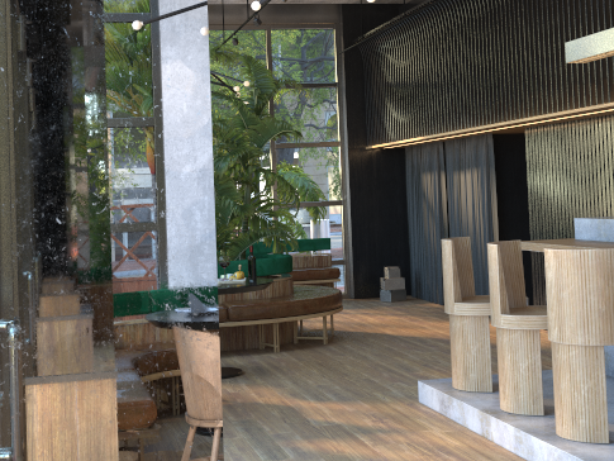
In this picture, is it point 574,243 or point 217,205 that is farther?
point 217,205

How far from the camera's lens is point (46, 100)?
5.78ft

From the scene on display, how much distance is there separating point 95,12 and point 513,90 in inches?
357

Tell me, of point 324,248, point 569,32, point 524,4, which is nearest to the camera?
point 569,32

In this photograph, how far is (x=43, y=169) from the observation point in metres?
1.76

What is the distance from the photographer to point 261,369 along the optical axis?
31.4 ft

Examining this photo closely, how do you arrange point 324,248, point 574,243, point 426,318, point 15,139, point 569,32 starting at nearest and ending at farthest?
point 15,139, point 574,243, point 569,32, point 426,318, point 324,248

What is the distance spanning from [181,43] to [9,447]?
0.69 metres

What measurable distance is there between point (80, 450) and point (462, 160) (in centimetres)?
1162

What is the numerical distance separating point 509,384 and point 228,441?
66.8 inches

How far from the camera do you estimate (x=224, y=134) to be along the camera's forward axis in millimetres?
11715

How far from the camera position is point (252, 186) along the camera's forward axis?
11501 mm

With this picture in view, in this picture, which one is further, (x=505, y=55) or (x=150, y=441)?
(x=505, y=55)

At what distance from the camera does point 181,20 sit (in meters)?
1.81

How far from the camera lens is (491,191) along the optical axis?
1230cm

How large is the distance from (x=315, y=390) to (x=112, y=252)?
6750 millimetres

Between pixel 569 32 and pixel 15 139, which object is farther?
pixel 569 32

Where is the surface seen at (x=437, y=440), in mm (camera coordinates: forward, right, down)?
(6634, 757, 1205)

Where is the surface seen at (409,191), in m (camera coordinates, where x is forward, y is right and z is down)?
(15.16, 1.38, -0.53)

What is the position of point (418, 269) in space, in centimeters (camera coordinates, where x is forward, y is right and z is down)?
(1500, 148, 50)

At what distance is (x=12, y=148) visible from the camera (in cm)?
175

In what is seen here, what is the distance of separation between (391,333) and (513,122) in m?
2.57

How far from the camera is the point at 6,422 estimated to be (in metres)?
1.76
